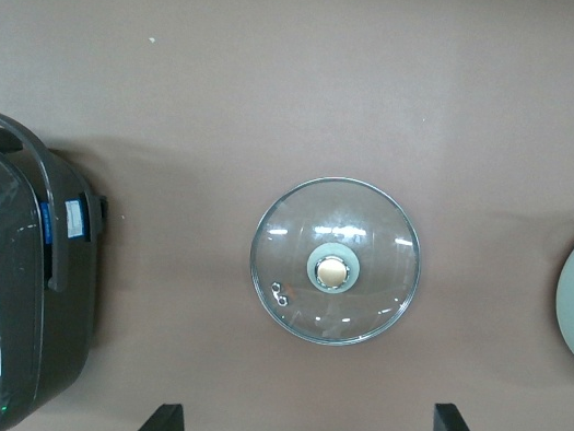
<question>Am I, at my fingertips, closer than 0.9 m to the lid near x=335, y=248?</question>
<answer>Yes</answer>
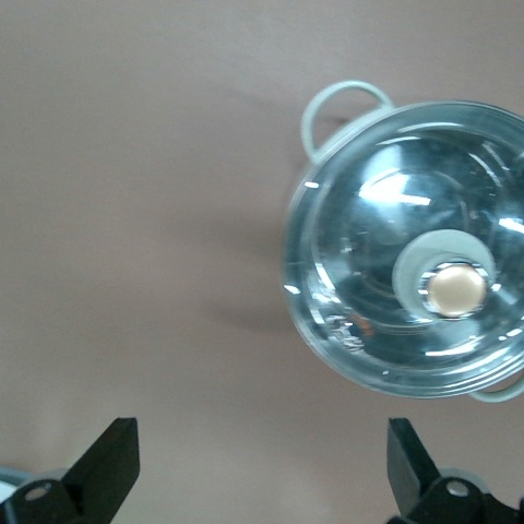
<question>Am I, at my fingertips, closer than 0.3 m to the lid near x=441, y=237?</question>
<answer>Yes</answer>
